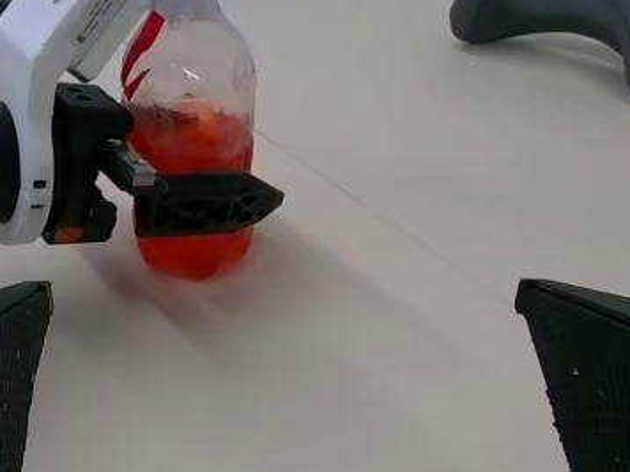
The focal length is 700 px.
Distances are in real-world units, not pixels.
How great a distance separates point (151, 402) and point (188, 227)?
7.4 cm

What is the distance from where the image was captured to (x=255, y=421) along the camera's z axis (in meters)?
0.271

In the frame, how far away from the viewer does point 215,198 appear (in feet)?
0.948

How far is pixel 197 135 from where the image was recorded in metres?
0.291

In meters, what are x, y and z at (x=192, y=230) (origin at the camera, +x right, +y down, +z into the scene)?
(-0.053, -0.002, 0.294)

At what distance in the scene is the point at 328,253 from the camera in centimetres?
36.7

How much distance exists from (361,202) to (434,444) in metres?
0.172

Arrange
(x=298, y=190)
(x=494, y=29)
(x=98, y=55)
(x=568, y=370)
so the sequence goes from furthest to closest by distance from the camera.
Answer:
(x=494, y=29) → (x=298, y=190) → (x=98, y=55) → (x=568, y=370)

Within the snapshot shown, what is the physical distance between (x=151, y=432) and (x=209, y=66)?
0.491 ft

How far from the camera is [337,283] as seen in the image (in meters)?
0.348

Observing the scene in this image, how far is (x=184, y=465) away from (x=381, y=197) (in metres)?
0.217

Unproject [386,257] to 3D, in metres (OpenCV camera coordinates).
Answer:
(0.036, 0.011, 0.370)

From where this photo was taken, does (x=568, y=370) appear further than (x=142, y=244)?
No

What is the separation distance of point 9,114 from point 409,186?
0.249m

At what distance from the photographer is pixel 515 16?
0.627m

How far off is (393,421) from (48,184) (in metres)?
0.163

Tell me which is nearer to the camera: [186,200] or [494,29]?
[186,200]

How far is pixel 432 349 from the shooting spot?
0.315 meters

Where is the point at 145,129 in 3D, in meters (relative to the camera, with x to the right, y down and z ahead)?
(-0.072, -0.045, 0.290)

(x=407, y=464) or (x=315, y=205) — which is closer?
(x=407, y=464)

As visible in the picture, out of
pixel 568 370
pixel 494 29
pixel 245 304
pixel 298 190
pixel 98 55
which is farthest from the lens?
pixel 494 29

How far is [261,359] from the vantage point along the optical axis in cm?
29.9

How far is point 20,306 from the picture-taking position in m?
0.086
